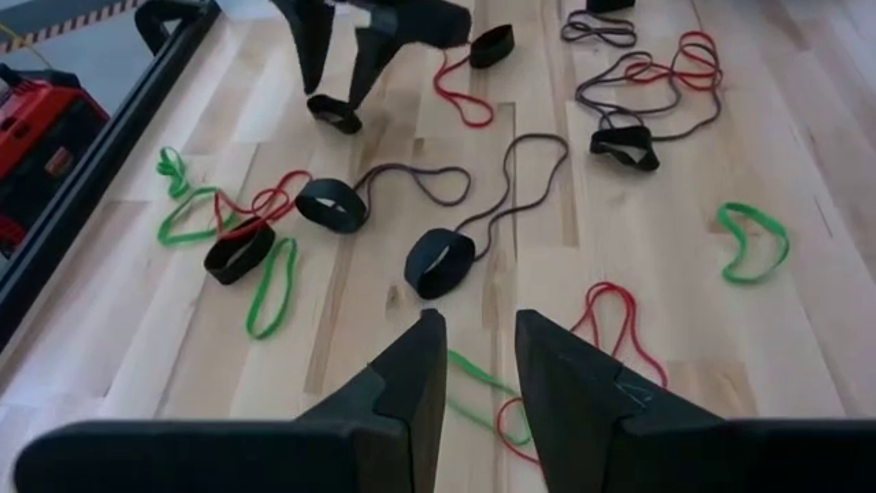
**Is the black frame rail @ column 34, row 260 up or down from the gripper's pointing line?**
down

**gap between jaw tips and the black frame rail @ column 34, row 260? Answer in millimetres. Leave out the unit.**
387

